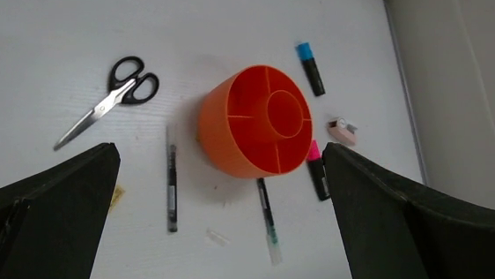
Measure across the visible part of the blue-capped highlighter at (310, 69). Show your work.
Actual size ≈ 10.4 cm
Edge pixels: (301, 43), (319, 94)
Size in pixels = √((319 - 301)² + (94 - 43)²) = 54 px
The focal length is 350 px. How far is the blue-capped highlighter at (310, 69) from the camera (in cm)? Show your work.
Distance from the camera = focal length · actual size / size in pixels = 350 · 10.4 / 54 = 67.4 cm
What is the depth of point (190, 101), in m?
0.500
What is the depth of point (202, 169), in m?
0.483
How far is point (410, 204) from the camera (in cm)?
8.0
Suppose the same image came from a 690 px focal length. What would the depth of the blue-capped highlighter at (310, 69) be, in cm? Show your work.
Distance from the camera = focal length · actual size / size in pixels = 690 · 10.4 / 54 = 132.9 cm
